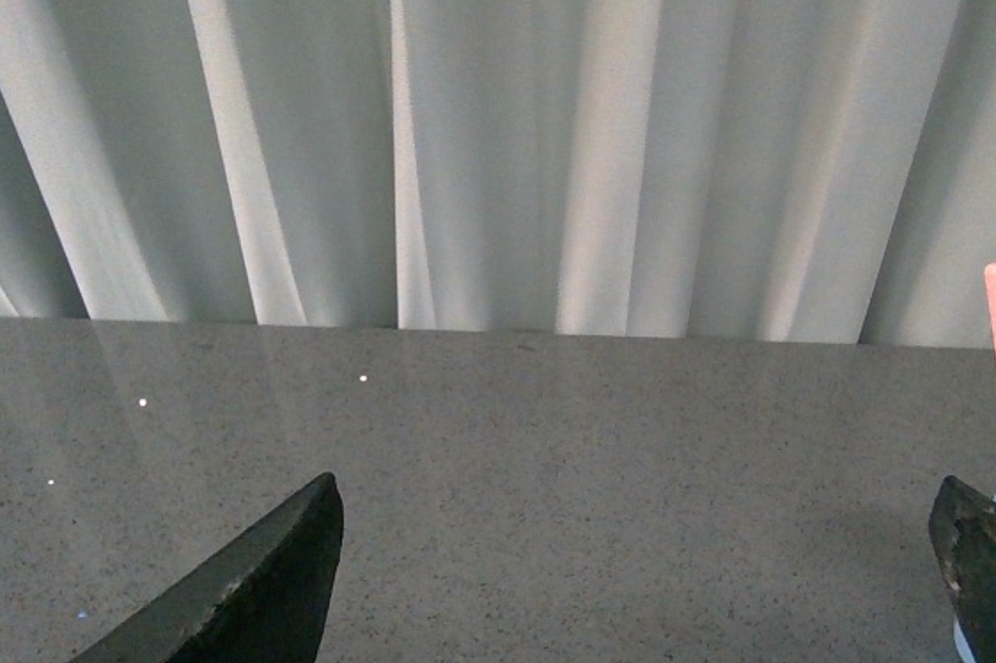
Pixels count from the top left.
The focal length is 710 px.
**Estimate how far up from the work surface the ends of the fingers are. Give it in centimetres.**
The drop is 26.2 cm.

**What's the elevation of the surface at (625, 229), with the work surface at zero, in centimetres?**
Its height is 11.2 cm.

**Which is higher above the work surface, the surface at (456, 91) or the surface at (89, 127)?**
The surface at (456, 91) is higher.

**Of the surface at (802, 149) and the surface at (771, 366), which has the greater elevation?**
The surface at (802, 149) is higher.

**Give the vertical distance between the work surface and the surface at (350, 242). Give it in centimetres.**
Its height is 7.6 cm.

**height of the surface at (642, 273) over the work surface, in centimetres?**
It's 6.8 cm up.

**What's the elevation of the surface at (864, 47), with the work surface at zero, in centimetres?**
It's 26.1 cm up.

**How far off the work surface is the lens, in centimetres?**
It's 33.3 cm up.

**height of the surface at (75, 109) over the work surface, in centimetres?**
It's 19.7 cm up.

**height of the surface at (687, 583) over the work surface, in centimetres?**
It's 0.0 cm up.

